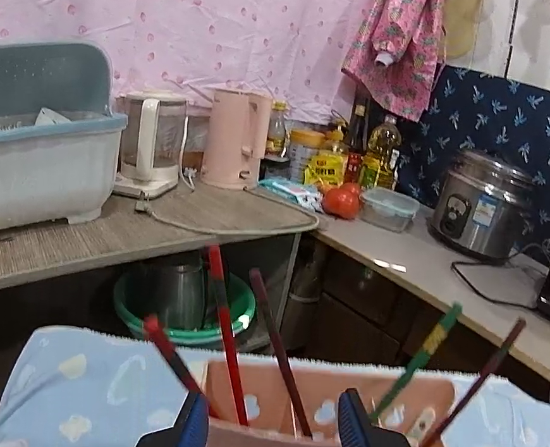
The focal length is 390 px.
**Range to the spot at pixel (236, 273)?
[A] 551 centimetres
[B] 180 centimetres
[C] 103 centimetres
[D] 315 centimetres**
[C] 103 centimetres

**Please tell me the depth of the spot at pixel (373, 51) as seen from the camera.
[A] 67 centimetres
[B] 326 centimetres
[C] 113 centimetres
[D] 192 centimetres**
[C] 113 centimetres

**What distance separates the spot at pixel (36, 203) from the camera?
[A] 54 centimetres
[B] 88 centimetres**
[A] 54 centimetres

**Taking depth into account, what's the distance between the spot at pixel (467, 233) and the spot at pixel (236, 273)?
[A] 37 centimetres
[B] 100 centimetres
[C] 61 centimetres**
[C] 61 centimetres

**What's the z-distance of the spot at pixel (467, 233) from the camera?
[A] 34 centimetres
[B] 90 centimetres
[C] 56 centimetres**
[B] 90 centimetres

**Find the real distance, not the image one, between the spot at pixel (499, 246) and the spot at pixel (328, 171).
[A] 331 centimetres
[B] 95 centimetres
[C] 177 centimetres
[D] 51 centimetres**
[D] 51 centimetres

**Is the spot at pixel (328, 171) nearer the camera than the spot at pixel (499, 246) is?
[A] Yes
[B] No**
[B] No

